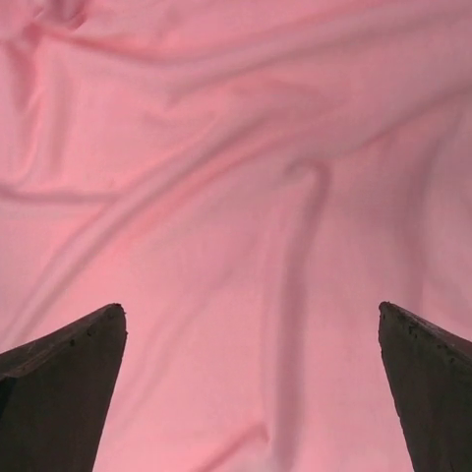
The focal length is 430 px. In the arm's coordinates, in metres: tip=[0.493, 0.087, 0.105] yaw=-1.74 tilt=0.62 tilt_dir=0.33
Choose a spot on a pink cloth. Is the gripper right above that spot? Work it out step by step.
Pink cloth: at (243, 166)
Where the gripper would land: (304, 250)
Error right in the image ≈ -0.033 m
Error up in the image ≈ 0.043 m
Image right, in the arm's axes = (cos(yaw), sin(yaw)) = (cos(-1.74), sin(-1.74)) = (-0.168, -0.986)
Image up, in the arm's axes = (-sin(yaw), cos(yaw)) = (0.986, -0.168)
Move = error right · image right + error up · image up = -0.033 · (-0.168, -0.986) + 0.043 · (0.986, -0.168) = (0.048, 0.025) m
New position = tip + move = (0.493, 0.087) + (0.048, 0.025) = (0.541, 0.112) m
Length of the move = √(0.048² + 0.025²) = 0.054 m
Lined up (within 0.02 m)? 0.054 ≥ 0.02, so no
